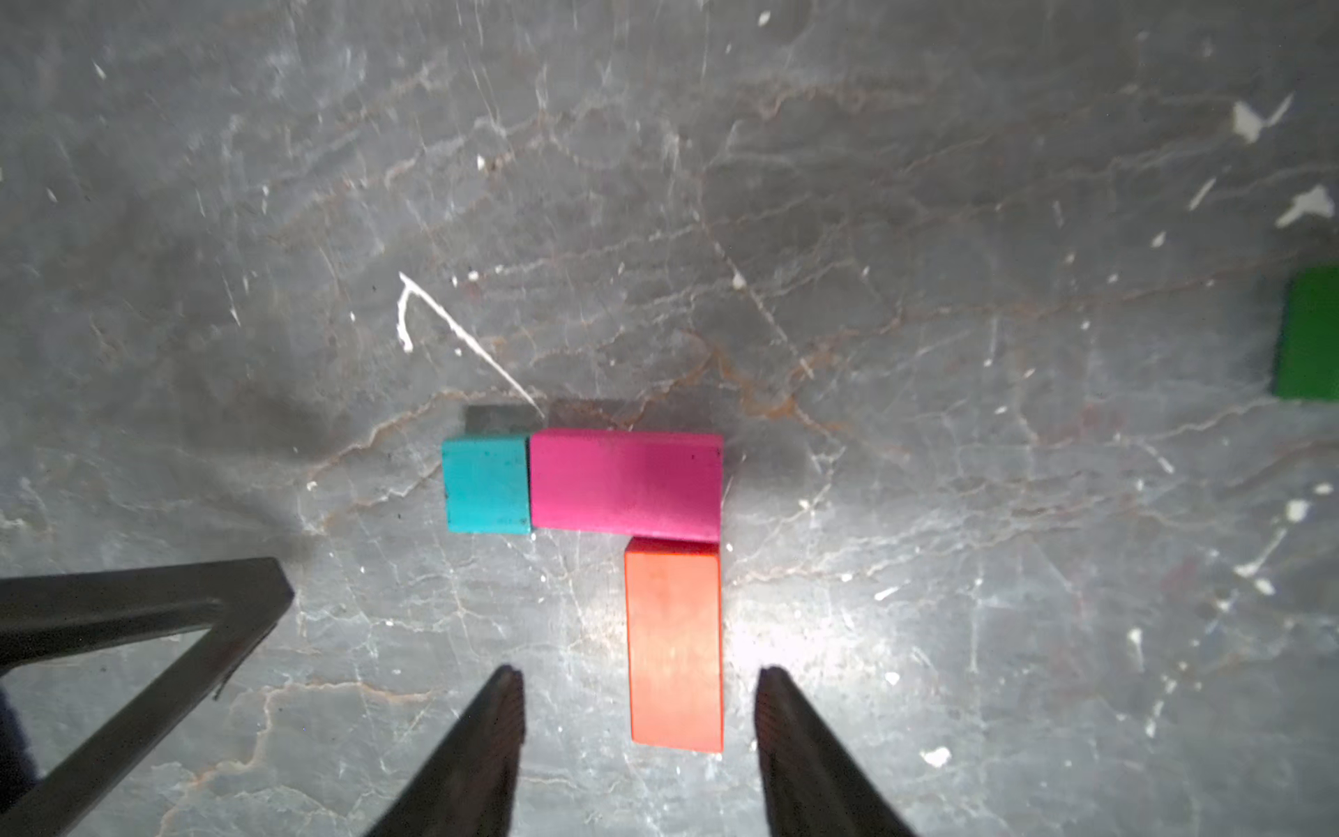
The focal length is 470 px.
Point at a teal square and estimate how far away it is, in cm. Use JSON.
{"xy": [486, 487], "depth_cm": 15.2}
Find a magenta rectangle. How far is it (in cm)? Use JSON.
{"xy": [627, 483], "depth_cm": 14.3}
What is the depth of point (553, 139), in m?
0.15
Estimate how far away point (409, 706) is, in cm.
18.4
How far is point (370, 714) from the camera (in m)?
0.19
